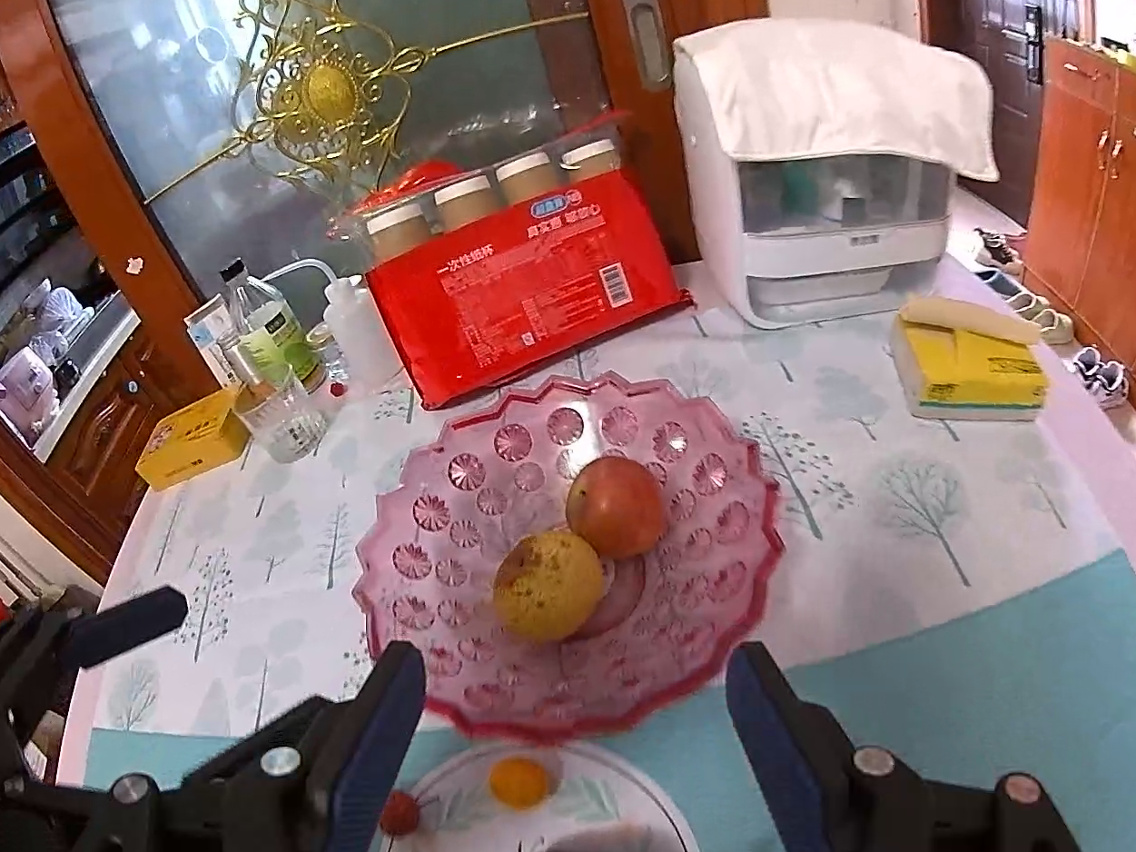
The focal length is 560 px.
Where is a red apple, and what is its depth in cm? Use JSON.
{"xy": [617, 508], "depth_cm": 35.6}
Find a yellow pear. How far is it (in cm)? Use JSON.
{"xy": [548, 588], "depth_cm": 32.6}
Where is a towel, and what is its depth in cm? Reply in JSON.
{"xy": [838, 98], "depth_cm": 31.5}
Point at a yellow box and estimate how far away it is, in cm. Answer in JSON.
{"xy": [192, 438], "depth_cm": 57.5}
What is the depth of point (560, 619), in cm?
32.5
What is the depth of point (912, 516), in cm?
35.7
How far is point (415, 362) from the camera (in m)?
0.51
